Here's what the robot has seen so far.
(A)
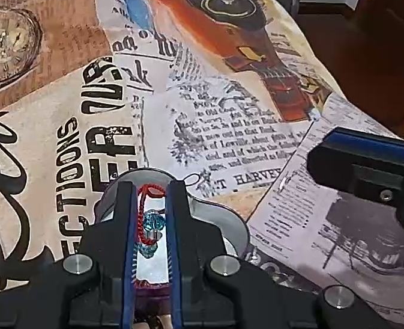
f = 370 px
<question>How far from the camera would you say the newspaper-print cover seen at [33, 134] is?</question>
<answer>314 mm</answer>
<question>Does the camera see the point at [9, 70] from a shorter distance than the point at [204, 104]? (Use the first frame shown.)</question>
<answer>no</answer>
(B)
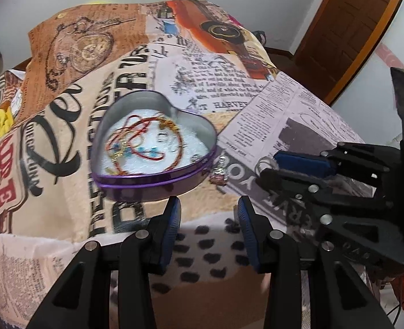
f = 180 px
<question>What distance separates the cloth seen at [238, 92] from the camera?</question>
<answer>218 mm</answer>
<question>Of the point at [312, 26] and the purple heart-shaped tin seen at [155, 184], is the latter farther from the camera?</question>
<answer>no</answer>
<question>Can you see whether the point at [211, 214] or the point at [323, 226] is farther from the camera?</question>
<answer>the point at [211, 214]</answer>
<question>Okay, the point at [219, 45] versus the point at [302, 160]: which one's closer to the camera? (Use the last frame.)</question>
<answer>the point at [302, 160]</answer>
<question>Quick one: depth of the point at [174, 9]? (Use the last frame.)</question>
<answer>465 mm</answer>
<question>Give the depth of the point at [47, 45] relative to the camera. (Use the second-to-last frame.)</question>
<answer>459 mm</answer>
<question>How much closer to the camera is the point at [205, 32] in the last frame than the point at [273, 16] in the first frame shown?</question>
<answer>215 mm</answer>
